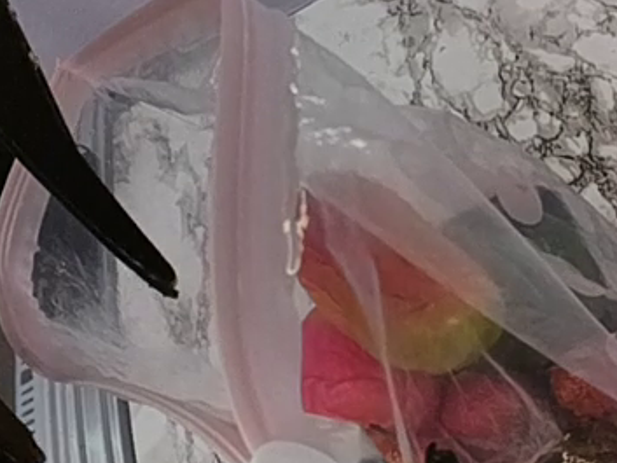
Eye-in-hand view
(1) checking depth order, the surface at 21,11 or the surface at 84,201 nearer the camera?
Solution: the surface at 84,201
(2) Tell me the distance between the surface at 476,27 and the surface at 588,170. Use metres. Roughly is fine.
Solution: 0.19 m
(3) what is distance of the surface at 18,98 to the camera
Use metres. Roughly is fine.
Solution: 0.10 m
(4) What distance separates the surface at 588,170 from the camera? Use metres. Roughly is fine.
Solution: 0.38 m
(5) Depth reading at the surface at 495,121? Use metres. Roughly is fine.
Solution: 0.43 m
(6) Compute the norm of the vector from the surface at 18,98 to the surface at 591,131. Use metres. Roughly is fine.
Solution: 0.39 m
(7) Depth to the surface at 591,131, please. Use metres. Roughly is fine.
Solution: 0.39 m
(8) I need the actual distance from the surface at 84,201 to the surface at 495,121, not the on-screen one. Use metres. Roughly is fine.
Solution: 0.38 m
